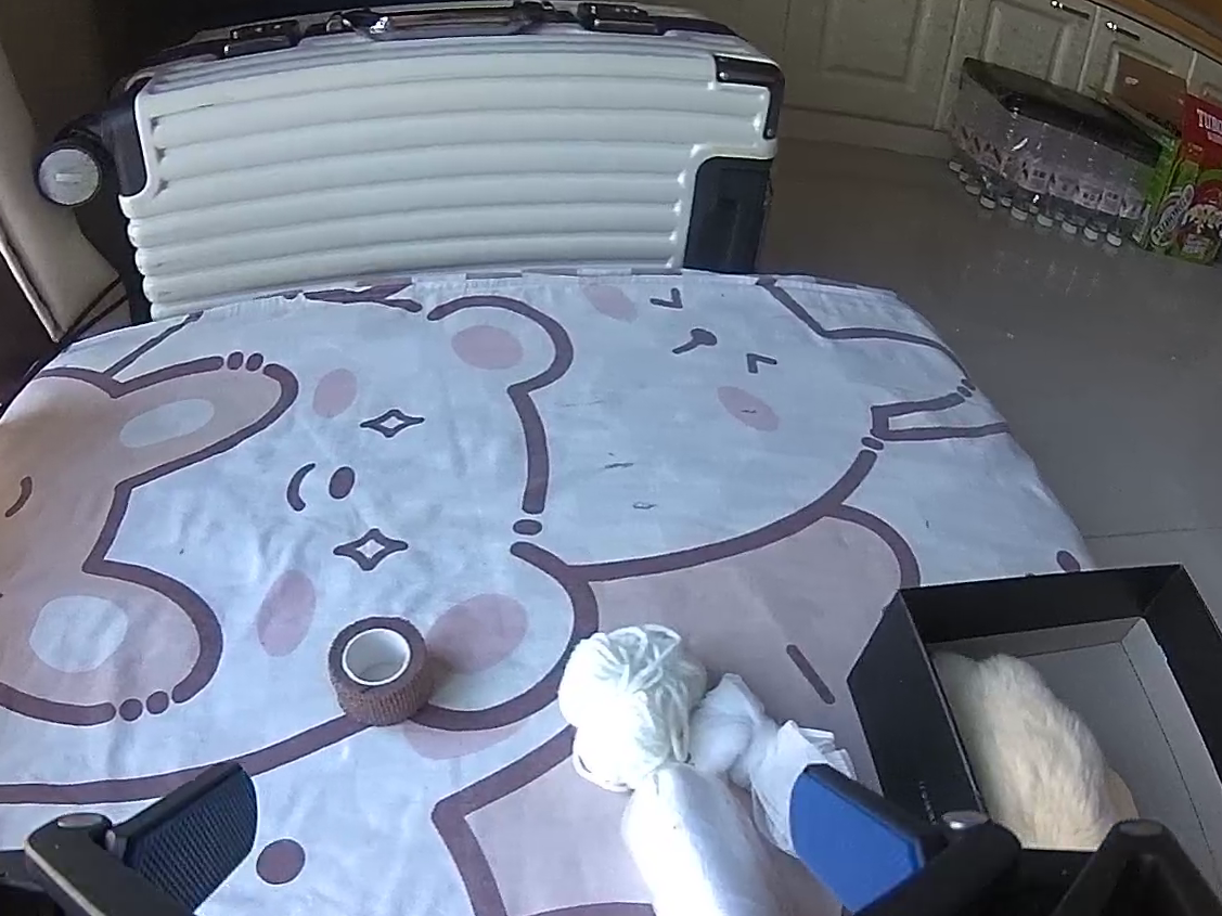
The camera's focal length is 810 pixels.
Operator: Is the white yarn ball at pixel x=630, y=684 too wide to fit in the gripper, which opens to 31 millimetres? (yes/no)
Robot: yes
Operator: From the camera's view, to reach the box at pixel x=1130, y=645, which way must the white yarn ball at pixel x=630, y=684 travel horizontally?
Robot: right
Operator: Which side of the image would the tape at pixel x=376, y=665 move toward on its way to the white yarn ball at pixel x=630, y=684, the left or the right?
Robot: right
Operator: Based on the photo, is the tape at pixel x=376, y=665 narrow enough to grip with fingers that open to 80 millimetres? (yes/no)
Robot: yes
